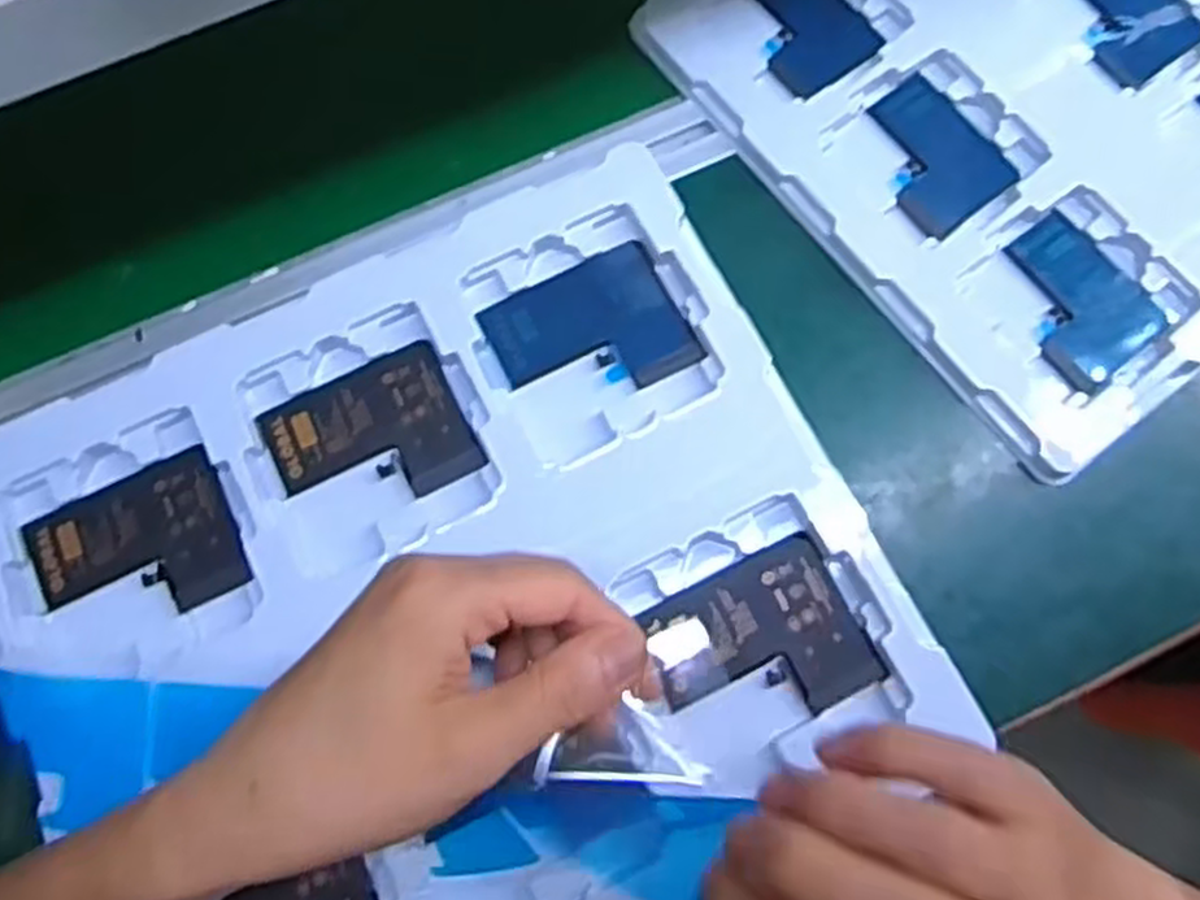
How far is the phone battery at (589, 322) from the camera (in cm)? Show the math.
Opposite edges: (504, 375), (671, 296)
Real size ≈ 7.7 cm
Apparent size = √((671 − 504)² + (375 − 296)²) = 185 px
Focal length ≈ 950 px
Depth = focal length × real size / apparent size = 950 × 7.7 / 185 = 39.5 cm
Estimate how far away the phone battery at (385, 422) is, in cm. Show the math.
Opposite edges: (281, 483), (457, 401)
Real size ≈ 7.9 cm
Apparent size = √((457 − 281)² + (483 − 401)²) = 194 px
Depth = focal length × real size / apparent size = 950 × 7.9 / 194 = 38.7 cm
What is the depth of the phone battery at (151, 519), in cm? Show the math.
Opposite edges: (40, 594), (231, 511)
Real size ≈ 8.3 cm
Apparent size = √((231 − 40)² + (594 − 511)²) = 208 px
Depth = focal length × real size / apparent size = 950 × 8.3 / 208 = 37.9 cm
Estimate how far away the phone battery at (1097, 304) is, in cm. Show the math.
Opposite edges: (1020, 234), (1126, 369)
Real size ≈ 8.4 cm
Apparent size = √((1126 − 1020)² + (369 − 234)²) = 172 px
Depth = focal length × real size / apparent size = 950 × 8.4 / 172 = 46.4 cm
